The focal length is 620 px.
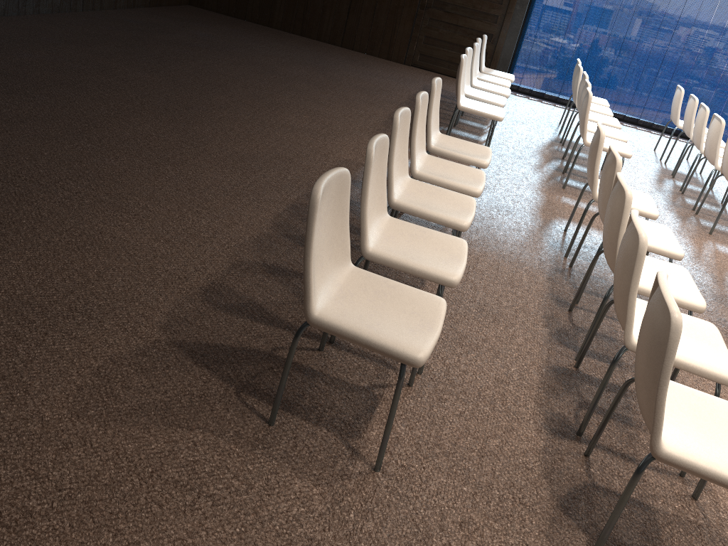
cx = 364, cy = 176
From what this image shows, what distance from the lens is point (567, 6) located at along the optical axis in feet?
30.3

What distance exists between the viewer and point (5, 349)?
2307 millimetres

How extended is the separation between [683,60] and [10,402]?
30.8 feet

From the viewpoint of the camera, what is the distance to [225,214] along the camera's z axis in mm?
3716

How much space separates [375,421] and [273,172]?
2.42 meters

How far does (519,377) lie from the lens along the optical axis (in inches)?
113

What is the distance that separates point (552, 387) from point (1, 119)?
3.88 metres

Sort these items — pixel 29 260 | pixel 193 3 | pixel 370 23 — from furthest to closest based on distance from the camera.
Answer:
pixel 193 3, pixel 370 23, pixel 29 260

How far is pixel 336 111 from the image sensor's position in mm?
6400

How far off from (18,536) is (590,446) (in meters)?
1.98

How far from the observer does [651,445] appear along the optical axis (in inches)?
74.4

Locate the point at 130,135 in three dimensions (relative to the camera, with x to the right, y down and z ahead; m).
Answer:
(-1.70, -0.30, 4.54)

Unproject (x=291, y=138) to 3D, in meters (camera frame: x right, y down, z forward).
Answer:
(-0.61, -0.33, 5.30)

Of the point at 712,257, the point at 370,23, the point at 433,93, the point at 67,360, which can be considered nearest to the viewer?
the point at 67,360

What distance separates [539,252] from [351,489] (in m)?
2.55

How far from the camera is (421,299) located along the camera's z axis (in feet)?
7.82

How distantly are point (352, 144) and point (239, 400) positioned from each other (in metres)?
3.39

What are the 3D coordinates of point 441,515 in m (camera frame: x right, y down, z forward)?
(0.26, 1.12, 2.06)

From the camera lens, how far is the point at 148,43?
7333 mm

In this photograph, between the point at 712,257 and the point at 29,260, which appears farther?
the point at 712,257

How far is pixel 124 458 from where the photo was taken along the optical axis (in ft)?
6.52

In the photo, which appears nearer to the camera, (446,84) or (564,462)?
(564,462)

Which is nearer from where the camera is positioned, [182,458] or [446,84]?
[182,458]
